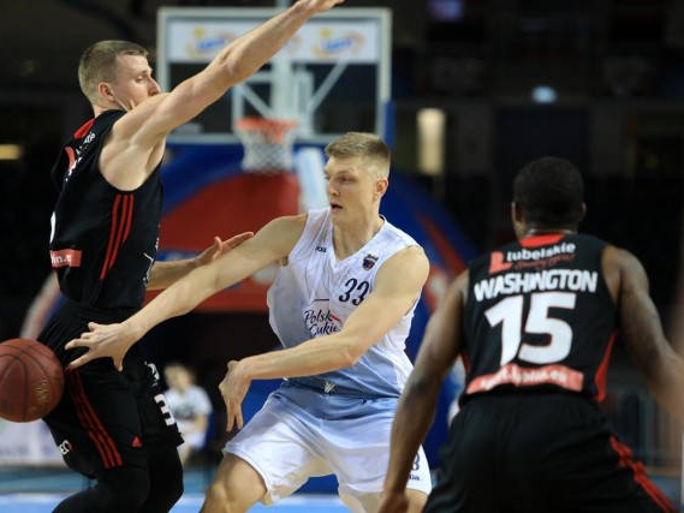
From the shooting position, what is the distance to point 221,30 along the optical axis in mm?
29607

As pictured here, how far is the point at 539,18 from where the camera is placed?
4622cm

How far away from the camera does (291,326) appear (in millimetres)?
10539

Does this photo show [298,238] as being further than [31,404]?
Yes

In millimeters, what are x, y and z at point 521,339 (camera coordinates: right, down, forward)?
(532, 246, 6852)

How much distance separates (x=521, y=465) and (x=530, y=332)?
421mm

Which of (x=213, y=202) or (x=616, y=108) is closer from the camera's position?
(x=213, y=202)

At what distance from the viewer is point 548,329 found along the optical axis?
6.85 metres

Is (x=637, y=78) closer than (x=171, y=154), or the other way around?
(x=171, y=154)

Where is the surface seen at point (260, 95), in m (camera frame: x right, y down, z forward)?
(-1.08, -2.14, 30.61)

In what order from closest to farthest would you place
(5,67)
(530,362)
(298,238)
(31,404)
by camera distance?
(530,362) → (31,404) → (298,238) → (5,67)

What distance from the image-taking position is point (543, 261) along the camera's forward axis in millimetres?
7044

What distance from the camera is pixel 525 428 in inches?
265

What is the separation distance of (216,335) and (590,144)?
1087 centimetres

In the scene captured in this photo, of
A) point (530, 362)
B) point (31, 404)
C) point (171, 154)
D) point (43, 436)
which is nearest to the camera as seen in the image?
point (530, 362)

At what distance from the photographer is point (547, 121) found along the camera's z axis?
4669 cm

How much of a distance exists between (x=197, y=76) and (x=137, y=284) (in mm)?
1004

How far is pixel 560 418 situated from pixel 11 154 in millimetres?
39140

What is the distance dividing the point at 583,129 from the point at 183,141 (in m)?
18.8

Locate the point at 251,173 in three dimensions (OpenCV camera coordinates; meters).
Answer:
(-1.10, -1.01, 28.22)

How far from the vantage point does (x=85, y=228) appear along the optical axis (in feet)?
30.5

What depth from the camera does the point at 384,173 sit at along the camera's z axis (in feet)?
34.6

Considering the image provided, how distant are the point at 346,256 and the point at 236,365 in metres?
1.70
